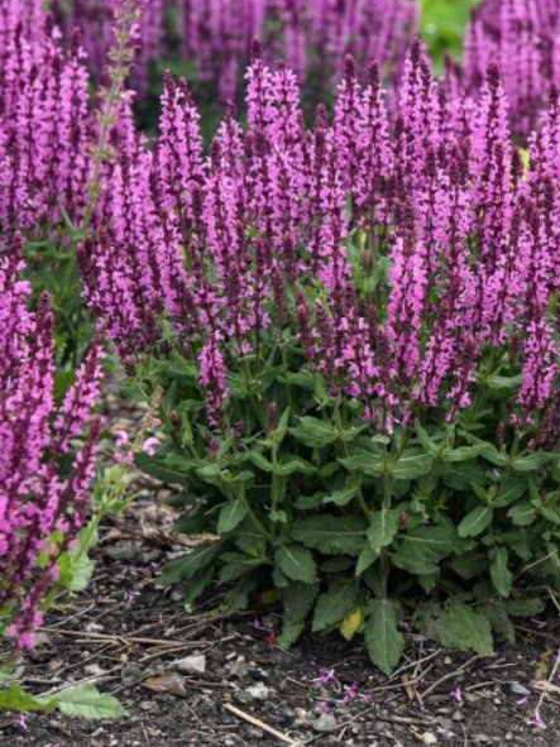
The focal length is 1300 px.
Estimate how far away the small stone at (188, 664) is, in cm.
364.3
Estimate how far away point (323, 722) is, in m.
3.477
